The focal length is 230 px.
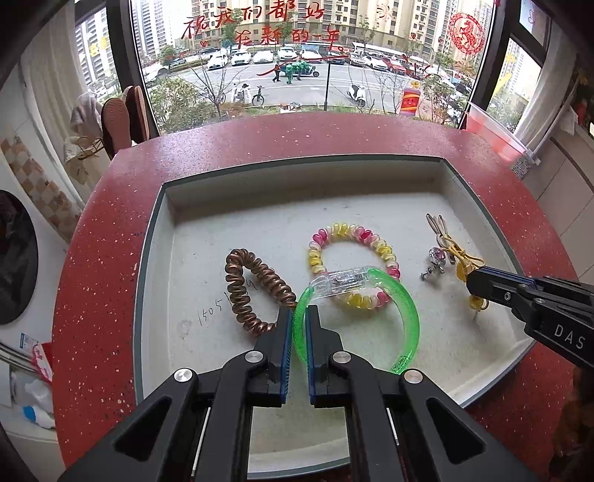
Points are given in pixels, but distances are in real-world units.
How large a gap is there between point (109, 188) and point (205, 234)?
0.193 m

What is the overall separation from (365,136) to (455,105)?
1346mm

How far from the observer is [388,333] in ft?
0.451

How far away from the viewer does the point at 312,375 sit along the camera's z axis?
0.244ft

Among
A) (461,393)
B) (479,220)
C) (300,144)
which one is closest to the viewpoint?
(461,393)

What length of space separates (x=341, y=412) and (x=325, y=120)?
13.59 inches

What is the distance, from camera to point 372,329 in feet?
0.456

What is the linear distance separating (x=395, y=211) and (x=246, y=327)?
161 millimetres

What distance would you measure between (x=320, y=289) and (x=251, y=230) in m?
0.080

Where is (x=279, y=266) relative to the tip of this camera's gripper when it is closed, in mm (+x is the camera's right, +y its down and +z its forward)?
(-14, -25, 32)

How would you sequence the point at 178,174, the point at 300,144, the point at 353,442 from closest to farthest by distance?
the point at 353,442, the point at 178,174, the point at 300,144

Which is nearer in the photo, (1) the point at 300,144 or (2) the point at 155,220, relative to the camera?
(2) the point at 155,220

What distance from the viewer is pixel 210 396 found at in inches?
2.52

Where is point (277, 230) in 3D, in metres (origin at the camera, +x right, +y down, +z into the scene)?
(-0.017, -0.019, 0.181)

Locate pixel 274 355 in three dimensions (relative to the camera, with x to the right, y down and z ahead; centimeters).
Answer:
(-1.0, 4.0, 8.3)

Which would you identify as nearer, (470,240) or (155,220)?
(155,220)

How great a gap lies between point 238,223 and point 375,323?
0.131 metres

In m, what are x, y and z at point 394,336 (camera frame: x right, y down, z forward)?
(0.063, 0.055, 0.136)

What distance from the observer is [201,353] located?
0.127 m

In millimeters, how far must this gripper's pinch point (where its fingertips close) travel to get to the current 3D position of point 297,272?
37

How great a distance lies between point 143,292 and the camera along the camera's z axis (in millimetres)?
118

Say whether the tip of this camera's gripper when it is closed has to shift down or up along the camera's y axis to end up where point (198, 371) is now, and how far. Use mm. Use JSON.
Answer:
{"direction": "down", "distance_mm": 39}

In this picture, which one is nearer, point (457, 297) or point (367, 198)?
point (457, 297)

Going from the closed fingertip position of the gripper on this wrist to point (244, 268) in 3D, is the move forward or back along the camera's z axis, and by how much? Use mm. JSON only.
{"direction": "forward", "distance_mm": 30}

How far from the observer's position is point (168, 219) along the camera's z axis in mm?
171

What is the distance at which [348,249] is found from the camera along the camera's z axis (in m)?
0.172

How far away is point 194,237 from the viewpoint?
17.6 cm
